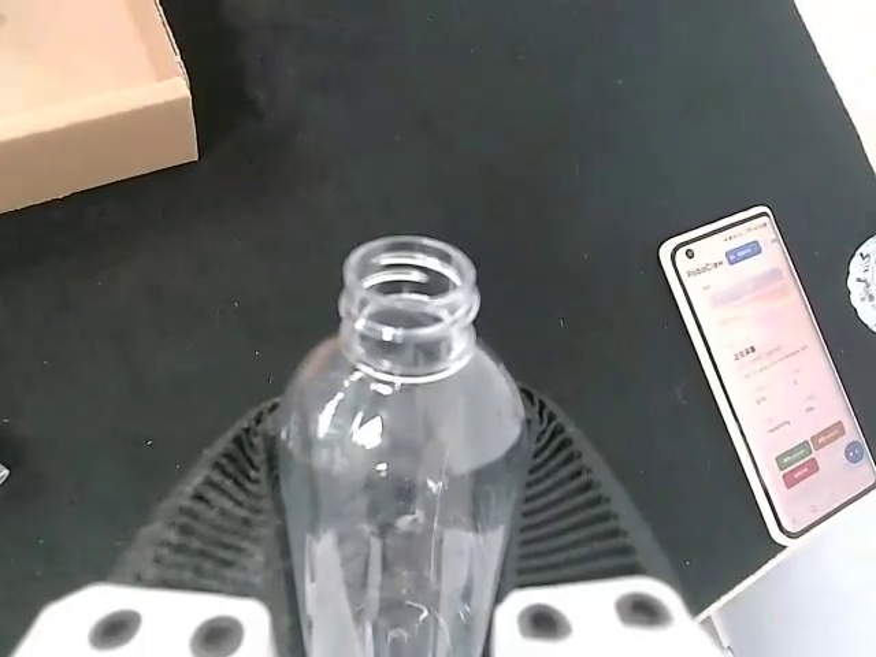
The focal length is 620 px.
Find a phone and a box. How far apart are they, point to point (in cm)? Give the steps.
Phone: pixel (765, 362), depth ~ 30.8 cm
Box: pixel (84, 115), depth ~ 20.2 cm
Offset across the image ~ 29.1 cm
Depth offset = 30.8 - 20.2 = 10.6 cm
Total distance = sqrt(offset across the image**2 + depth offset**2) = sqrt(29.1**2 + 10.6**2) = 31.0 cm
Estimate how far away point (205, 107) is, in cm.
25.8
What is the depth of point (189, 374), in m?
0.242
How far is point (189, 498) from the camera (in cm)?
9.3
